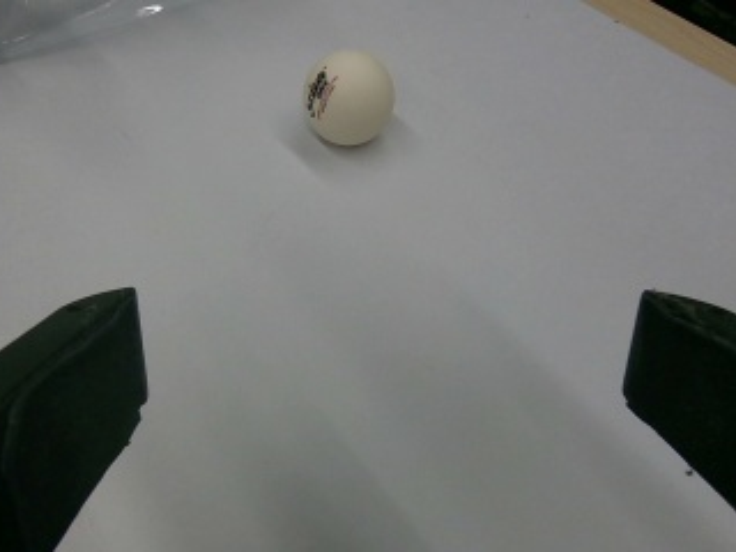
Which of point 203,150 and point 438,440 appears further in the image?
point 203,150

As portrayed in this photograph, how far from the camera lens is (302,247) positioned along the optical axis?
0.193m

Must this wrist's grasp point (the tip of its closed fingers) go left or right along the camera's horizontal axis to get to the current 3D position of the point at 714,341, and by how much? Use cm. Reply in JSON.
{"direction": "right", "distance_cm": 4.7}

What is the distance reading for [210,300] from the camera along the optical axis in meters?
0.175

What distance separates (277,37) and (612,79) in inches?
7.41

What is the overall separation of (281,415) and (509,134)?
0.174 metres

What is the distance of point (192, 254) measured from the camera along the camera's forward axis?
18.5 centimetres

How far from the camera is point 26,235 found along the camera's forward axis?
0.178 metres

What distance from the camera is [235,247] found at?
0.619 ft

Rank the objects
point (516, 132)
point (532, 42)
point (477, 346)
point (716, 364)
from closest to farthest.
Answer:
point (716, 364), point (477, 346), point (516, 132), point (532, 42)

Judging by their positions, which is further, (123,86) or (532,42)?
(532,42)

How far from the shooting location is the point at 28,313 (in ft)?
0.531

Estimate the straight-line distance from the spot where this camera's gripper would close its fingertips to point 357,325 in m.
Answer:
0.067

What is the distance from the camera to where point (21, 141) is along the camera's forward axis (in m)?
0.204

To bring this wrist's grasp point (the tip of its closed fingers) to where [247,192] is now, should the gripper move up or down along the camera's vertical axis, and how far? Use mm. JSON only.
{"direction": "up", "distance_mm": 41}

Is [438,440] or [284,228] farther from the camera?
[284,228]

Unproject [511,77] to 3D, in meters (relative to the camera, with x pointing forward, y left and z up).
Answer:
(0.275, -0.078, 0.108)

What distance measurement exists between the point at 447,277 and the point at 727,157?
17.4cm

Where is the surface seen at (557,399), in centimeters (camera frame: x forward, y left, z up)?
(17.3, -6.4, -4.2)

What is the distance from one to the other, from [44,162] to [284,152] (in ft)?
0.325

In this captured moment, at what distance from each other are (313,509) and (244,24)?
24.9 centimetres

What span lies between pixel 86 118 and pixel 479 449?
8.34 inches

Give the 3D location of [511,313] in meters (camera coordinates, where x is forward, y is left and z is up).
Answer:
(0.190, -0.053, -0.014)

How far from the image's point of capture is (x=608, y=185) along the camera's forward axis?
0.237 m

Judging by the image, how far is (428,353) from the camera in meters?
0.176

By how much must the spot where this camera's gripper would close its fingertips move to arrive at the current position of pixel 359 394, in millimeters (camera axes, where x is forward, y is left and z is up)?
(51, 6, -32)

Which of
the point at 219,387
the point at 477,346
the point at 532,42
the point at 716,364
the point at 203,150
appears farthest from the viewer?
the point at 532,42
